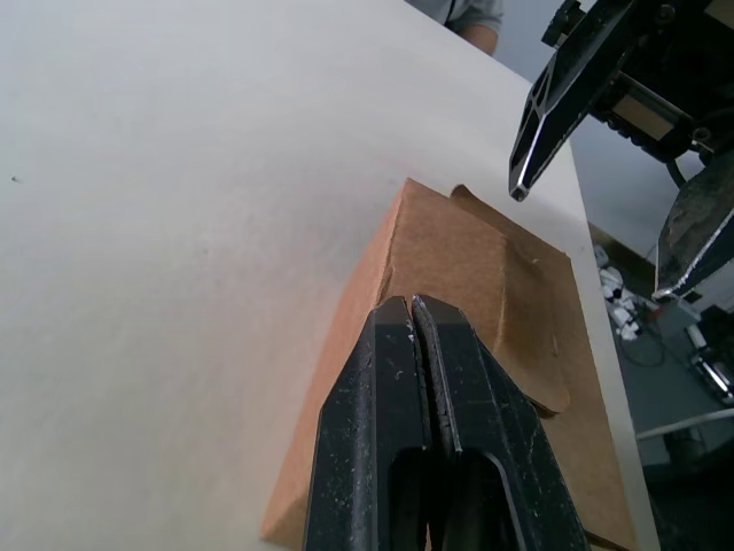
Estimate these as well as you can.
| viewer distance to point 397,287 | 109 millimeters. |
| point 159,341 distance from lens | 139 millimeters. |
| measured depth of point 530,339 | 117 millimeters. |
